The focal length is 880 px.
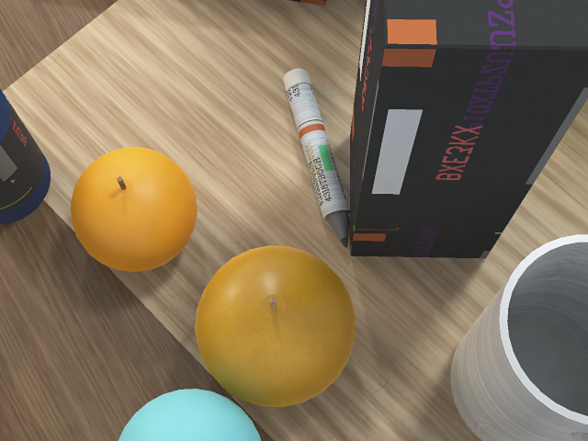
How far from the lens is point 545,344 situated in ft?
1.42

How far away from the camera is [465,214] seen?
395 millimetres

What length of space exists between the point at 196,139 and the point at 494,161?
7.56 inches

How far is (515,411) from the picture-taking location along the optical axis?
1.133ft

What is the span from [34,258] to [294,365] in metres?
0.16

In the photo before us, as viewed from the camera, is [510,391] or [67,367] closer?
[510,391]

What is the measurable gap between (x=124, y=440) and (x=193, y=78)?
211 mm

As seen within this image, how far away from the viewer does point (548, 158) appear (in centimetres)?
33.7

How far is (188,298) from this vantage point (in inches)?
17.63

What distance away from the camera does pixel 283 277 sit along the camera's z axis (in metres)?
0.38

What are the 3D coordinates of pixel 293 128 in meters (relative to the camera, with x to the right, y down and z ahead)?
(0.000, -0.051, 0.481)

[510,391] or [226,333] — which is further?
[226,333]

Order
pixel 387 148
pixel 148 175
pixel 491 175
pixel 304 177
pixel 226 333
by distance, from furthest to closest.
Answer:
pixel 304 177 > pixel 148 175 > pixel 226 333 > pixel 491 175 > pixel 387 148

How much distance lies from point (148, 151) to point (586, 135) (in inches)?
9.28

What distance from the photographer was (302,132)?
0.47 m

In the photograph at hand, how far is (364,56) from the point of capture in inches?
14.37

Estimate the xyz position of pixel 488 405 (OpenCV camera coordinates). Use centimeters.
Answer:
(8.2, 7.8, 37.3)
